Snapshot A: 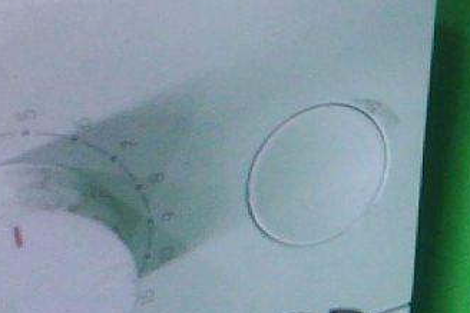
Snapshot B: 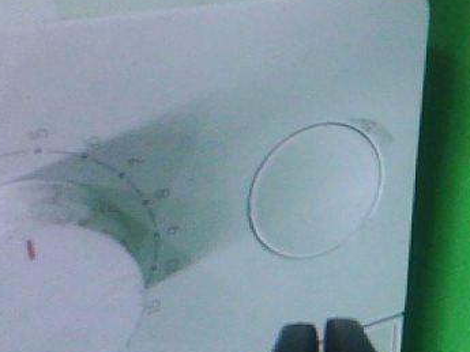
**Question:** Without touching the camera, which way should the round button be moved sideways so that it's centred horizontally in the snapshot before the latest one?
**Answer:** Left.

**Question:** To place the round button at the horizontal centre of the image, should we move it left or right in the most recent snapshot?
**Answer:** Left.

